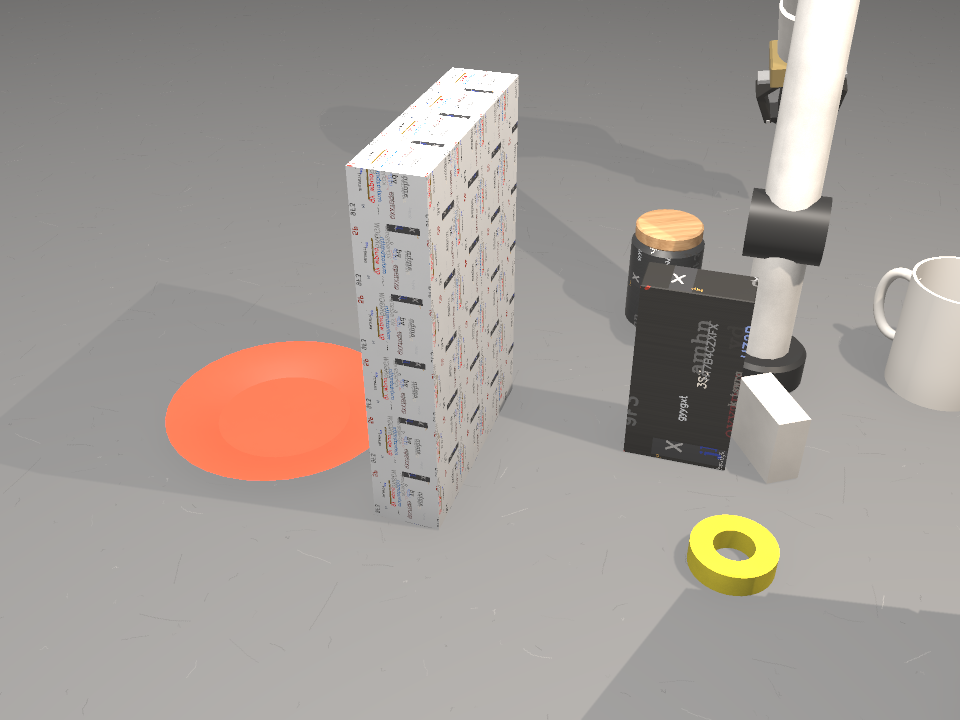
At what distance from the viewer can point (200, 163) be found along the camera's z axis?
4.552ft

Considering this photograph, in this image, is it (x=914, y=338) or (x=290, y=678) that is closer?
(x=290, y=678)

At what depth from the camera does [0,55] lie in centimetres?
178.0

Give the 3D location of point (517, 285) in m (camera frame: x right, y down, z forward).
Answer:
(0.042, -0.083, 1.110)

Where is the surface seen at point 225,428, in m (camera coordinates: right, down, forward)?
(-0.229, 0.062, 0.896)

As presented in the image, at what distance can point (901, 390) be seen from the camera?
3.072 ft

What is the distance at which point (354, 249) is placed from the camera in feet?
2.197

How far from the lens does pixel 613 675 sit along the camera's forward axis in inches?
26.75

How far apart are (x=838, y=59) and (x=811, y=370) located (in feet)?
1.012

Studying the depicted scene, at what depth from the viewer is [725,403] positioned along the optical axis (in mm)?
814

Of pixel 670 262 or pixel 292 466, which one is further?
pixel 670 262

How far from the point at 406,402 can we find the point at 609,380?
11.52 inches

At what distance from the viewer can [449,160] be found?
2.155ft

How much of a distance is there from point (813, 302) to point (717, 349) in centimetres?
34.3

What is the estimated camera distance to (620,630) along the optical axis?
0.711 metres

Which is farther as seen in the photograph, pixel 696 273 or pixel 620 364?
pixel 620 364

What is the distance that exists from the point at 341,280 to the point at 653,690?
0.612 meters

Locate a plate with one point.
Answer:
(272,412)

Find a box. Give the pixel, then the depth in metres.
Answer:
(688, 363), 0.803 metres
